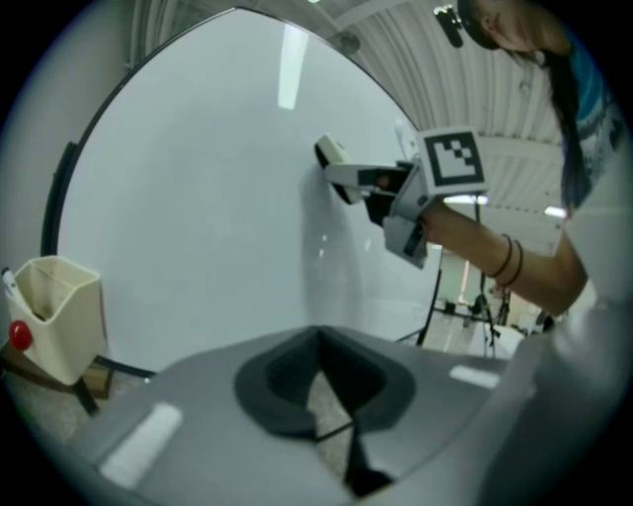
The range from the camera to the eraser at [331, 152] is 19.3 centimetres.
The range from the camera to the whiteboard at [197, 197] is 15.8 centimetres.
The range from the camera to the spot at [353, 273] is 30.6 centimetres.
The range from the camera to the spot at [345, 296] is 30.0 centimetres.
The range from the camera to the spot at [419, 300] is 54.1 centimetres.
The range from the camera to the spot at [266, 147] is 19.7 centimetres.
